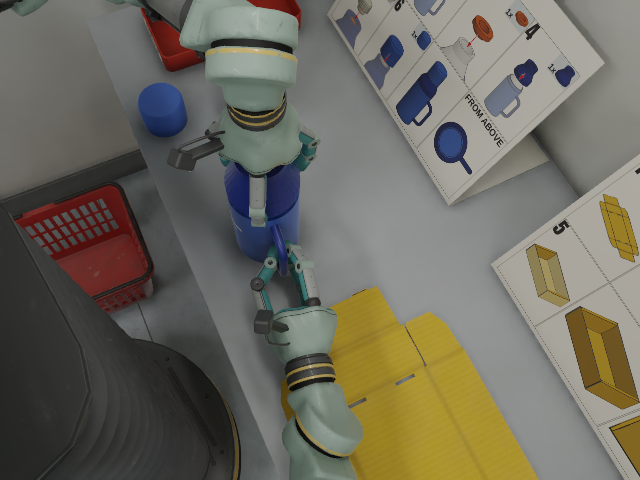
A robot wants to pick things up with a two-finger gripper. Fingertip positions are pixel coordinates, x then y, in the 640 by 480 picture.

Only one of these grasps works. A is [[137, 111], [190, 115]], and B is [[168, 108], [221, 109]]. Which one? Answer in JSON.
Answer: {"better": "A", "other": "finger_hits_object"}

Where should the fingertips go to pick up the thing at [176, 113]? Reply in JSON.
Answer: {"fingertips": [[135, 120], [190, 104]]}

